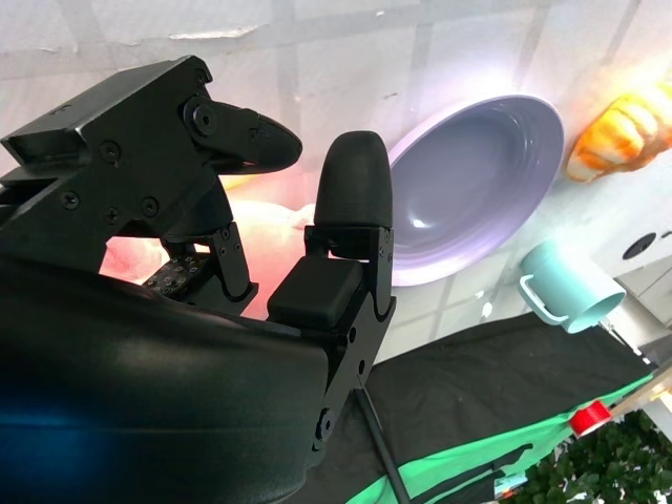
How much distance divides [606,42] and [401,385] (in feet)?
2.24

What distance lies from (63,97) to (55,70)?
1.2 centimetres

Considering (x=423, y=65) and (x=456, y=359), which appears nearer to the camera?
(x=423, y=65)

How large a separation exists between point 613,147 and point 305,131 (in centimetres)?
27.5

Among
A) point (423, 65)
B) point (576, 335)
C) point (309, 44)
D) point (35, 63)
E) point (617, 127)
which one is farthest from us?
point (576, 335)

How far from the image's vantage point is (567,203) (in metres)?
0.46

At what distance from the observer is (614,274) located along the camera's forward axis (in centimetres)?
71.1

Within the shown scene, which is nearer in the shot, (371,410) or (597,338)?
(371,410)

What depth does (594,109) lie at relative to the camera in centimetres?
36.0

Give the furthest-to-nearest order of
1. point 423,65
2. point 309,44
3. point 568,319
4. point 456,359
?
point 456,359, point 568,319, point 423,65, point 309,44

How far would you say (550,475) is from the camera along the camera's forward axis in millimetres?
3376

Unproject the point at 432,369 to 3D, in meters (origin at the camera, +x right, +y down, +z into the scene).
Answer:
(0.198, 0.243, 0.880)

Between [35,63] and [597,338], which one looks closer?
[35,63]

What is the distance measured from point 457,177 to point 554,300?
0.765 ft

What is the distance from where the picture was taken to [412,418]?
80.0 centimetres

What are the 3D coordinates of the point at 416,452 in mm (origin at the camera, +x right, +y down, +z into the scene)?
(143, 364, 761)

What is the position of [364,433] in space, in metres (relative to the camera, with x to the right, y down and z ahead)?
(0.048, 0.332, 0.768)

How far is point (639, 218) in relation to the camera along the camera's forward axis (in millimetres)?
580

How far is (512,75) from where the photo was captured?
294mm

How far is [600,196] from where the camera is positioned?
19.00 inches

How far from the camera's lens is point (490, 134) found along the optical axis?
0.32m

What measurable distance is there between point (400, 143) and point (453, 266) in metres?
0.17

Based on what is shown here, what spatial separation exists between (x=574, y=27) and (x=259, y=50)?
22.5 cm
